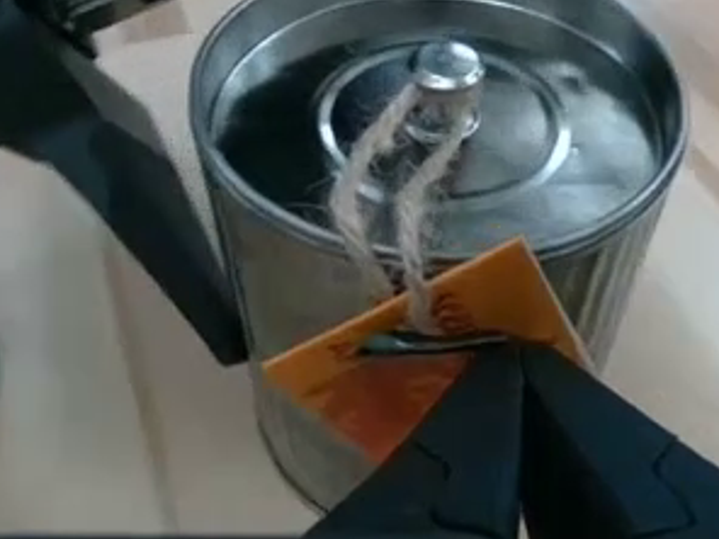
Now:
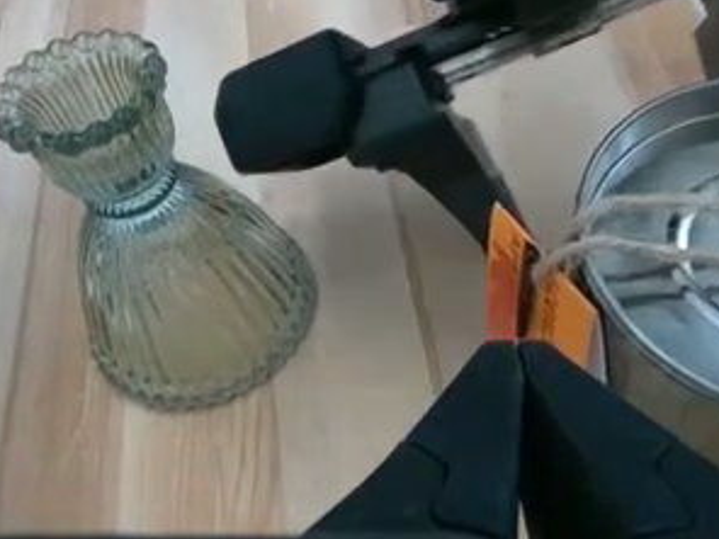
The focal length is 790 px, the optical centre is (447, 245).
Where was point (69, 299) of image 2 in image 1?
out of view
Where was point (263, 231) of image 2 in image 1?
out of view
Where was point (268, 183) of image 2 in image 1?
out of view
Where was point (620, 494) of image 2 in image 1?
on the gripper
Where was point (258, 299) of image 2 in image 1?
out of view
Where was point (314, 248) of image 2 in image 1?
out of view
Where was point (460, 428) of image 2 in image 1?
on the gripper
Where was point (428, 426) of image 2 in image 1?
on the gripper
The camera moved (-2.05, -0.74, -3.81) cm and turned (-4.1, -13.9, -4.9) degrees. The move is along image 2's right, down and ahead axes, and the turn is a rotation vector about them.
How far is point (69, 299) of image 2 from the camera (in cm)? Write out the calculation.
Same point in image 1: out of view, so can't triangulate
Depth by eye ~ 26.3 cm
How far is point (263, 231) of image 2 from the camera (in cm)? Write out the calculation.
Same point in image 1: out of view, so can't triangulate
Depth by eye ~ 23.6 cm
